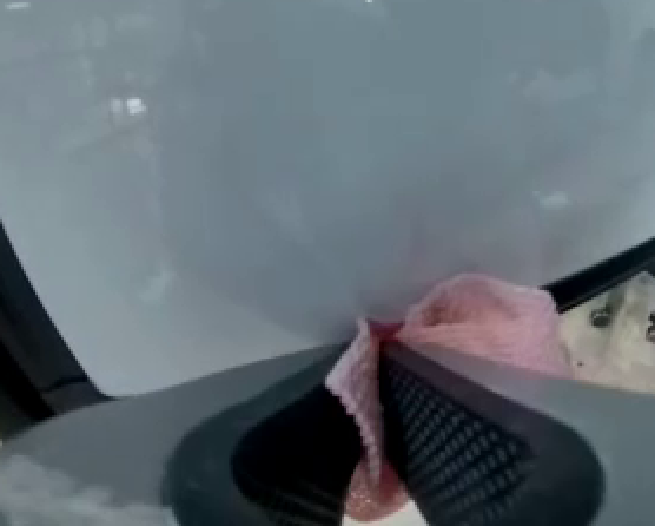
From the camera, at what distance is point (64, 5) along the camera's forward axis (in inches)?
2.30

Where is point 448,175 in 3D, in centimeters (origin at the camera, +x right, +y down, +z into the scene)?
(4.0, -2.8, 11.0)

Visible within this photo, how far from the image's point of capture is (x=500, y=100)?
0.099 meters

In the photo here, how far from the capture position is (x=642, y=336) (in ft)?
3.062

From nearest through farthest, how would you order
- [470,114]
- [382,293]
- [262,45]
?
[262,45] < [470,114] < [382,293]

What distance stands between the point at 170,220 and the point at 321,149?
48 mm

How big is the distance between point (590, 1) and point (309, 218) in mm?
126

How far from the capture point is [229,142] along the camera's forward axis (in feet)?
0.292

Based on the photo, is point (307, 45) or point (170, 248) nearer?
point (307, 45)

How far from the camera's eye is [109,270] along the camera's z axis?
103 millimetres

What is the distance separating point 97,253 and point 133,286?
0.048ft

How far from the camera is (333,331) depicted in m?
0.133

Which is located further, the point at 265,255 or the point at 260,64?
the point at 265,255

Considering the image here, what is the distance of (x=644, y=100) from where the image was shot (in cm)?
11.4

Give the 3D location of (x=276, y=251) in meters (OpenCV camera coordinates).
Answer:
(-0.016, -0.003, 0.112)

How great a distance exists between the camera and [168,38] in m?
0.069

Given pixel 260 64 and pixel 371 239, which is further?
pixel 371 239

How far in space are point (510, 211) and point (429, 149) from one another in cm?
4.5

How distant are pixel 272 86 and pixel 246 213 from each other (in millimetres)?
38

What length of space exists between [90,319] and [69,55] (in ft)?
0.264

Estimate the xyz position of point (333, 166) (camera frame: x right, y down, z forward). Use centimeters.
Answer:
(0.2, -2.8, 10.0)

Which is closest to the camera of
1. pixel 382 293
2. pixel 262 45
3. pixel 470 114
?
pixel 262 45

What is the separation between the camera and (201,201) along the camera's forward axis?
98mm
